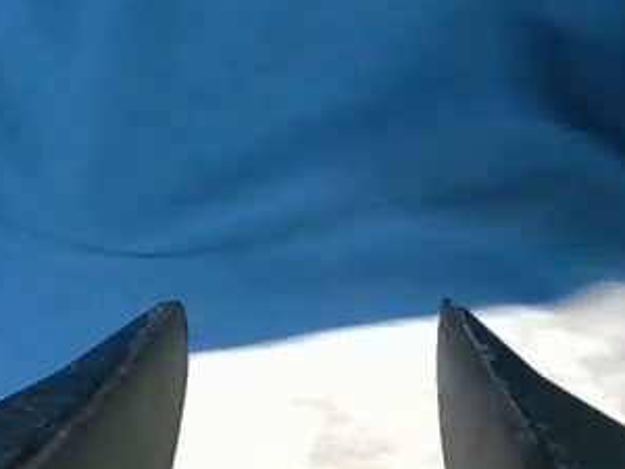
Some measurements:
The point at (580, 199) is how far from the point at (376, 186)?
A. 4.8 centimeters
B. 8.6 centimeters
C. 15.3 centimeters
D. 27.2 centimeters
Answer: A
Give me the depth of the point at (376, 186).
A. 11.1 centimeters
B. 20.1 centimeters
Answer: B
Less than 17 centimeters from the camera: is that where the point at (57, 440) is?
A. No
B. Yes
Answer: B
